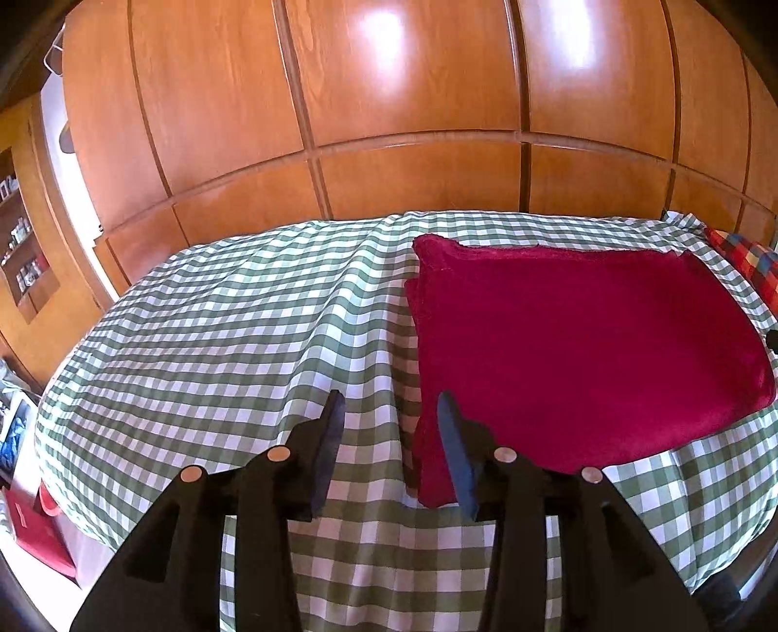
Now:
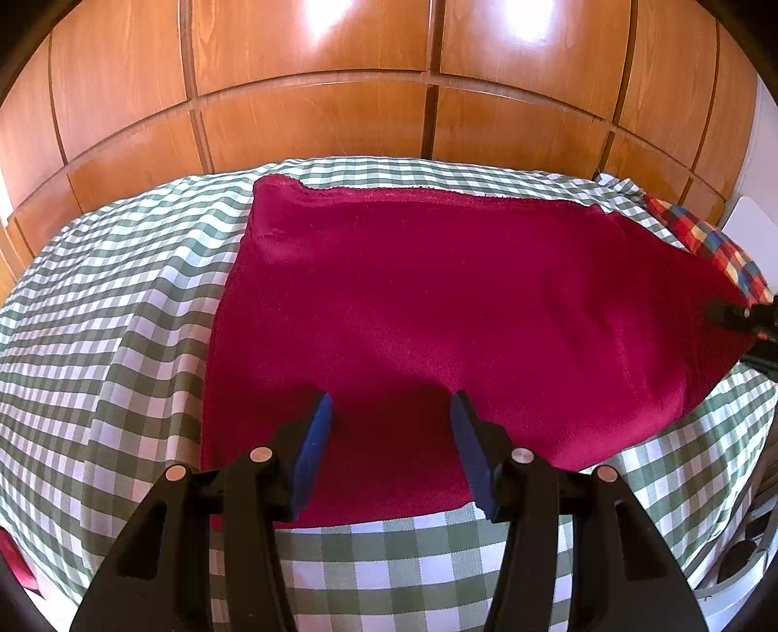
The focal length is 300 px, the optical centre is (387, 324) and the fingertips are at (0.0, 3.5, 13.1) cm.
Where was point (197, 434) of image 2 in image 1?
[405, 441]
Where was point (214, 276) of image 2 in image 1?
[383, 314]
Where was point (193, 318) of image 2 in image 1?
[382, 346]
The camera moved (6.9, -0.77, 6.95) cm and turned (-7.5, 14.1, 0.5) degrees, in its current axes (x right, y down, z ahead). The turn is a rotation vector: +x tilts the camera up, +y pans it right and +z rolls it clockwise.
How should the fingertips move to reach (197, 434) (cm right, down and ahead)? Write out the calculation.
Match in image 1: (405, 441)
Lens distortion: too large to triangulate
Depth ≈ 13.8 cm
Right of the camera ≈ -10.9 cm
Down from the camera ≈ 6.3 cm
From the fingertips = (right, down, depth) − fingertips = (-10.9, 6.3, 13.8) − (0.0, 3.5, 13.1) = (-10.9, 2.8, 0.7) cm
Would the fingertips close on that exact spot? no
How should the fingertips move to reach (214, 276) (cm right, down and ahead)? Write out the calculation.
Match in image 1: (383, 314)
Lens distortion: too large to triangulate
Depth ≈ 22.2 cm
Right of the camera ≈ -14.7 cm
Down from the camera ≈ -4.1 cm
From the fingertips = (right, down, depth) − fingertips = (-14.7, -4.1, 22.2) − (0.0, 3.5, 13.1) = (-14.7, -7.6, 9.1) cm
Would the fingertips close on that exact spot? no
